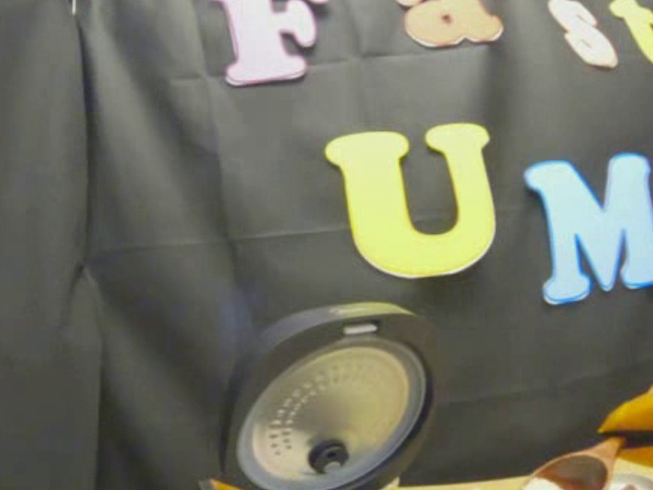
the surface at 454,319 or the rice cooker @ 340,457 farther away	surface at 454,319
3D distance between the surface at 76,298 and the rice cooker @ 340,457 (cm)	70.7
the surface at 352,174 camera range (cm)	100.2
